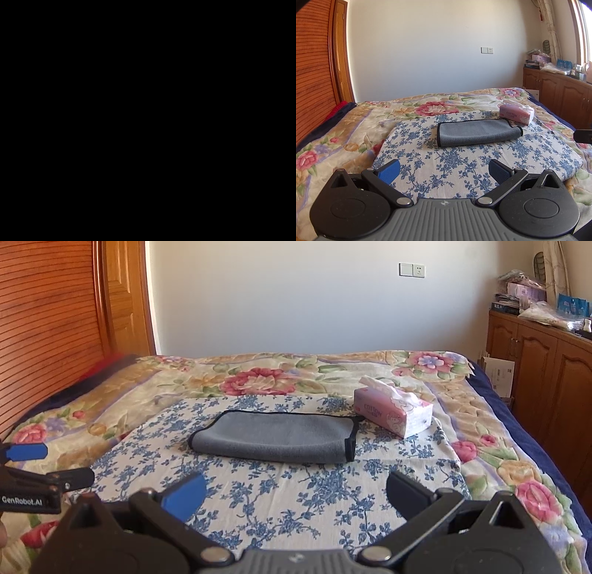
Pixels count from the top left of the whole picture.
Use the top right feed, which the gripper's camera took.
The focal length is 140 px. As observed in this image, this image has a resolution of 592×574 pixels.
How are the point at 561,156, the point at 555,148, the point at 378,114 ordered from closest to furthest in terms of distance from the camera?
1. the point at 561,156
2. the point at 555,148
3. the point at 378,114

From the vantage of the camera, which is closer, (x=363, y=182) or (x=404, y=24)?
(x=363, y=182)

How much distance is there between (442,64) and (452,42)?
321 mm

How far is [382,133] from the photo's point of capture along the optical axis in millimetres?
594

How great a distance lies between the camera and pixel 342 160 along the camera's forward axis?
0.41 meters

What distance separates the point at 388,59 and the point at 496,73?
146.4 cm

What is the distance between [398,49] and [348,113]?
119.5cm

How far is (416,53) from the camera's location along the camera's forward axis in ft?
5.06

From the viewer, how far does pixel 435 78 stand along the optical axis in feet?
5.64

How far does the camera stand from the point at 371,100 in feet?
5.82

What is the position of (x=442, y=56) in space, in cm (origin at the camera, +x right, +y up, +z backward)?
(-3.5, 91.5, -158.8)

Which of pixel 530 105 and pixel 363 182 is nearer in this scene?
pixel 363 182

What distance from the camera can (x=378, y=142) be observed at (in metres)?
0.53

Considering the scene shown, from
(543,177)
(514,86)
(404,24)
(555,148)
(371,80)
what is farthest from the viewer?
(514,86)

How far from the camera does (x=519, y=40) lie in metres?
1.48

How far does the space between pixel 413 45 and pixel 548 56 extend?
5.870ft

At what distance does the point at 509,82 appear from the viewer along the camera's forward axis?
5.804 ft

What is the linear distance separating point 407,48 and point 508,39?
1.38m

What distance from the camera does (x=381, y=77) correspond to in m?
1.64

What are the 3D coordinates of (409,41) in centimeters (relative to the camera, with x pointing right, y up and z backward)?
(-46.4, 110.5, -145.8)

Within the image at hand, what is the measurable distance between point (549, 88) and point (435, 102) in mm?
1333

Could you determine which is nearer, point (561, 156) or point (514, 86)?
point (561, 156)

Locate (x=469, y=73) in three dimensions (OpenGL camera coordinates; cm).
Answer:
(32.1, 72.7, -170.8)
